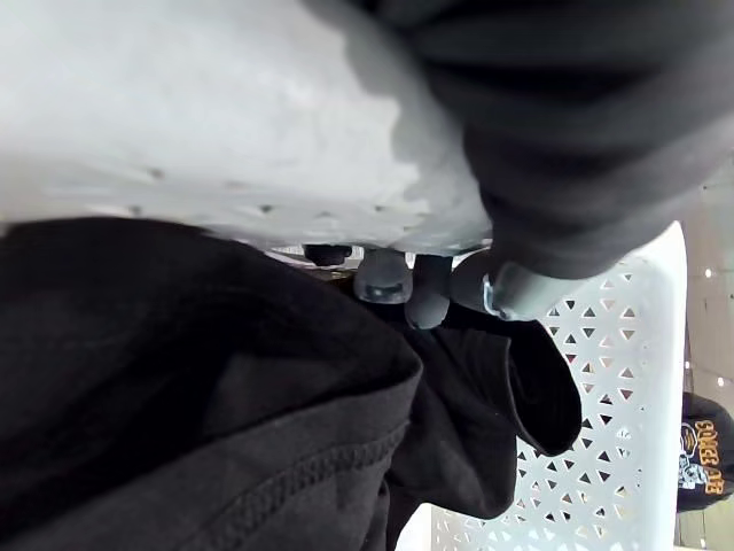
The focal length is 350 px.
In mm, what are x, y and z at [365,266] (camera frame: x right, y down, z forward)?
(-3, -6, 111)

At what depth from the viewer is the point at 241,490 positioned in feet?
0.201

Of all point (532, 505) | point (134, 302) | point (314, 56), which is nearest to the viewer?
point (314, 56)

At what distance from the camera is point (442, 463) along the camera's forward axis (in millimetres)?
164

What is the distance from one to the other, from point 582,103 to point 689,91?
0.037 feet

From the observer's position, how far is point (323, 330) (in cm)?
9.0

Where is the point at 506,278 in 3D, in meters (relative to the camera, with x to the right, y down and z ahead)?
(0.030, -0.002, 0.080)

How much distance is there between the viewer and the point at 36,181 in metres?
0.049

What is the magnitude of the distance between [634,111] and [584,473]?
0.210 meters

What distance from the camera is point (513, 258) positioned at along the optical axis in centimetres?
7.3

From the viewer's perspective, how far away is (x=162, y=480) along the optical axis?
5.4cm

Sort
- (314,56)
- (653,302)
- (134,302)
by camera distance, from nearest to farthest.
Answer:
1. (314,56)
2. (134,302)
3. (653,302)

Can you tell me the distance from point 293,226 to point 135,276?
0.031 metres

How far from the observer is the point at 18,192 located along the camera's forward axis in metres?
0.050

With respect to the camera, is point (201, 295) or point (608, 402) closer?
point (201, 295)

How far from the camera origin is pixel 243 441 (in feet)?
0.214

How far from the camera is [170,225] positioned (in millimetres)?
66

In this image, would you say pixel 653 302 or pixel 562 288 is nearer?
pixel 562 288

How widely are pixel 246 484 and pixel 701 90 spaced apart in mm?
87

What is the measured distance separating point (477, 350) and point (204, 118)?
148 millimetres

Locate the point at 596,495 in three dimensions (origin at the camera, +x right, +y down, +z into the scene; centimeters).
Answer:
(11.9, 11.3, 18.6)

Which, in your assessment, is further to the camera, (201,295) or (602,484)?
(602,484)

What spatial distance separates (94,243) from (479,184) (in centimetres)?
6.8
